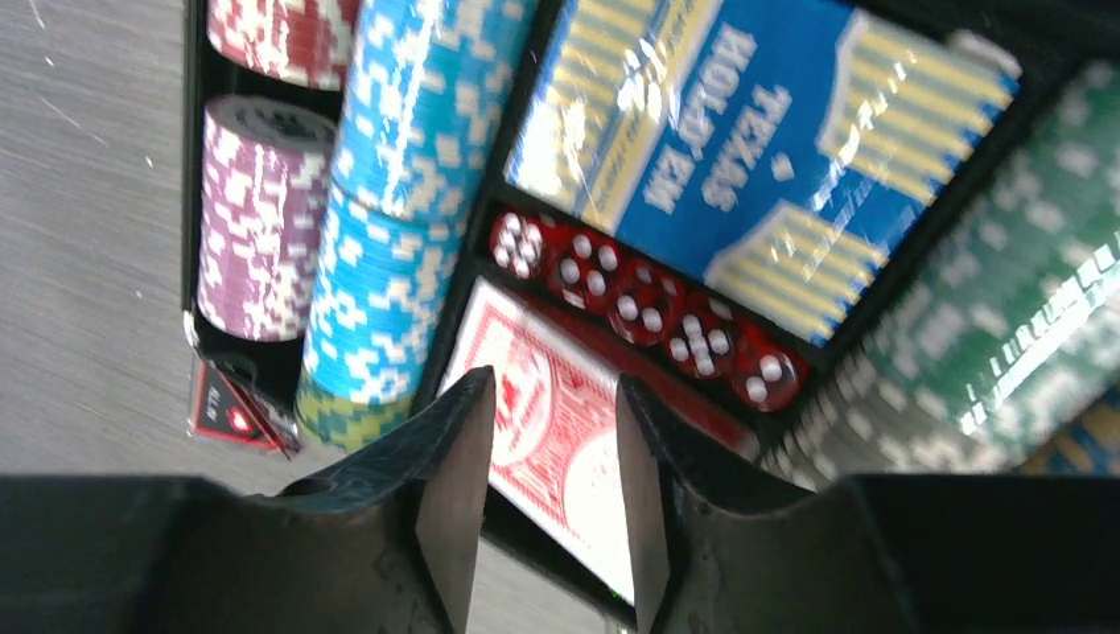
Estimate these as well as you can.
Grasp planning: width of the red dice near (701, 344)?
approximately 0.016m
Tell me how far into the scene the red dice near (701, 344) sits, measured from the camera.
approximately 0.149m
